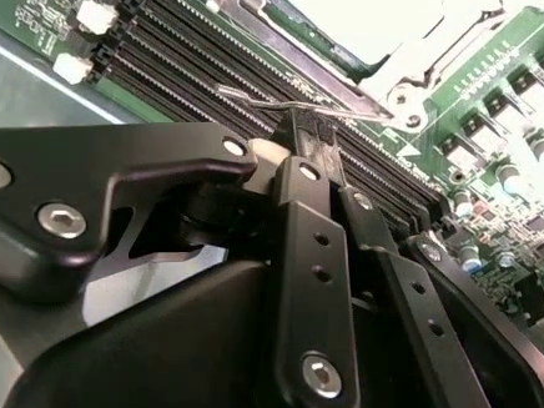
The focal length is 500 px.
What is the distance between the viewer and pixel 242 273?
0.09 m

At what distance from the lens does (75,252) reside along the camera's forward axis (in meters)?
0.07

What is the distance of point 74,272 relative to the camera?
71 mm

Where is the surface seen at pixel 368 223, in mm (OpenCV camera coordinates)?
(24, 5, 125)

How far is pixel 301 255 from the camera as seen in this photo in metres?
0.09

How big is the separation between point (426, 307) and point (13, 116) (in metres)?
0.14

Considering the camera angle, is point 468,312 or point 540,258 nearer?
point 468,312

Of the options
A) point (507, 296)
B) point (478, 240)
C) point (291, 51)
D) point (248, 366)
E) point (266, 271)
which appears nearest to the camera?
point (248, 366)

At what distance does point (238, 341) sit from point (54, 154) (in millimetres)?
45

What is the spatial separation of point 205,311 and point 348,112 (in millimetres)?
121

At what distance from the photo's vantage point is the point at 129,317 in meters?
0.07

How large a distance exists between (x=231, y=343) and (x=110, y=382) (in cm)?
2.1

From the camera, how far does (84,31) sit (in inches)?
6.16

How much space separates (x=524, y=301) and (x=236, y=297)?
187 mm

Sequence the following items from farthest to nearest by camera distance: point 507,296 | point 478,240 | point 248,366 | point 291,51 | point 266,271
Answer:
point 507,296
point 478,240
point 291,51
point 266,271
point 248,366

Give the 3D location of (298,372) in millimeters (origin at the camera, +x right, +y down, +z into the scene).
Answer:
(4, 23, 66)

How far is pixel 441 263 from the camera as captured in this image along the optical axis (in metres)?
0.12

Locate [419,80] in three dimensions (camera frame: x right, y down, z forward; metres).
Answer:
(0.050, -0.042, 0.171)

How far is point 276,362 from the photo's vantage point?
6.7 cm

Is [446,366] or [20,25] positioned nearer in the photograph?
[446,366]

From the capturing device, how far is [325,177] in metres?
0.13

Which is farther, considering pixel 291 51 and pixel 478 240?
pixel 478 240
